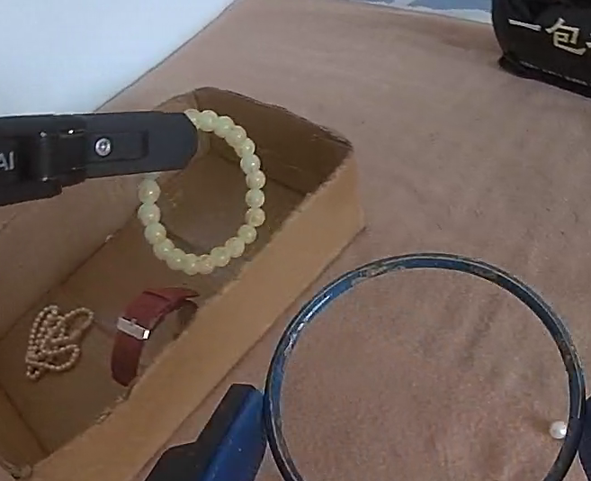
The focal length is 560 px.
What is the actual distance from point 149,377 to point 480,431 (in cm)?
15.9

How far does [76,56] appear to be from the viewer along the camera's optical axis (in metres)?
0.531

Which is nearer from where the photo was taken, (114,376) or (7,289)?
(114,376)

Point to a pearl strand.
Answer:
(58, 338)

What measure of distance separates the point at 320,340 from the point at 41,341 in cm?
18.8

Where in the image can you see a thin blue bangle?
[424,264]

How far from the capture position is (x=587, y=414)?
0.322ft

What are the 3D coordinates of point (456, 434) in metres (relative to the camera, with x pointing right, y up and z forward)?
(0.075, -0.095, 0.249)

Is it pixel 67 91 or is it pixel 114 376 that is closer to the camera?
pixel 114 376

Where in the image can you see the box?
(313, 181)

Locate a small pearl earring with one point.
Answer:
(556, 431)

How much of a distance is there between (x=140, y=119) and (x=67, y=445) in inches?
5.77

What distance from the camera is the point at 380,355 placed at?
0.956 feet

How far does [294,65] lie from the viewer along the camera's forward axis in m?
0.539

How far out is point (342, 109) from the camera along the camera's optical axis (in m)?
0.465

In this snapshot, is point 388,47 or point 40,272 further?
point 388,47

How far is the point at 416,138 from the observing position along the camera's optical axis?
1.374 feet

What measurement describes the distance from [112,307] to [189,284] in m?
0.055

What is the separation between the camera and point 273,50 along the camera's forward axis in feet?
1.872

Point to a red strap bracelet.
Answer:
(125,358)

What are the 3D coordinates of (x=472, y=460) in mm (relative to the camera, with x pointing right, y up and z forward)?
(80, -105, 237)

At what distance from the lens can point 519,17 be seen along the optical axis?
1.379 feet
